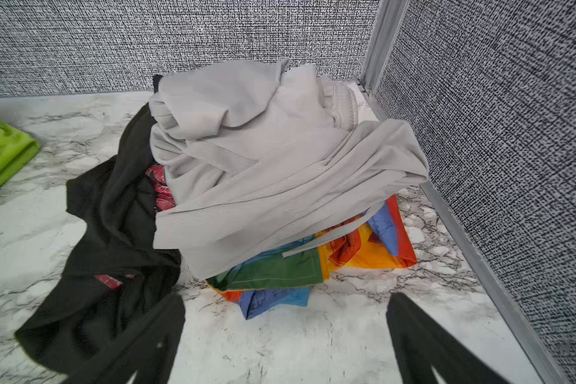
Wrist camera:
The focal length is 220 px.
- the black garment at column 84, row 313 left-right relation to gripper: Left
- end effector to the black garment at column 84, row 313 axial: 57 millimeters
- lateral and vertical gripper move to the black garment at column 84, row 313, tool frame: Left by 170 millimeters, down by 87 millimeters
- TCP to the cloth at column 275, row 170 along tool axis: 118 millimeters
